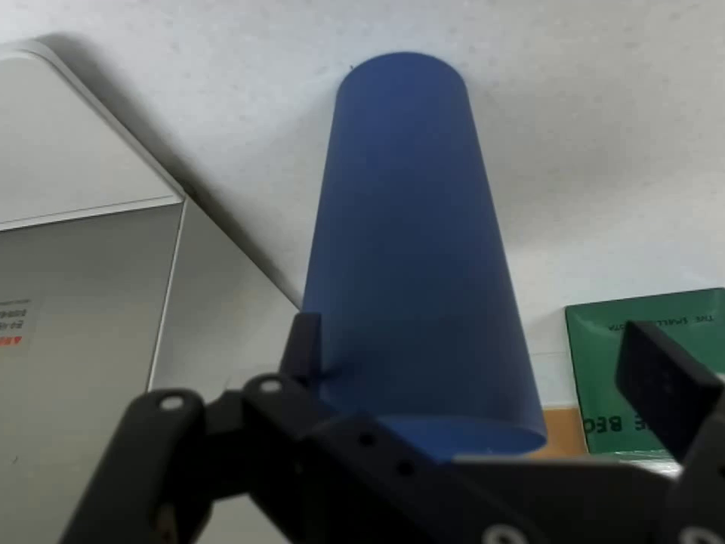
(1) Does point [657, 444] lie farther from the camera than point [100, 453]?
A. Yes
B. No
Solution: A.
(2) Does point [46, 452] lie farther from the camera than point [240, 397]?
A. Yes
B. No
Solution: A.
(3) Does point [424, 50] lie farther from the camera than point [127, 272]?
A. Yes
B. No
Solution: B.
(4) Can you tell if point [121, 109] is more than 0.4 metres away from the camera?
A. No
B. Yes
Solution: A.
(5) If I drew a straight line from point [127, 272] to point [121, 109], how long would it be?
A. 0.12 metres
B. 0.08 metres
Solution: B.
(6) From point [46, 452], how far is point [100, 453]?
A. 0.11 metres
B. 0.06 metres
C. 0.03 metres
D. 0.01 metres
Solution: C.
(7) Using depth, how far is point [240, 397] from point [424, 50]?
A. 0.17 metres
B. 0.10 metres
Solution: A.
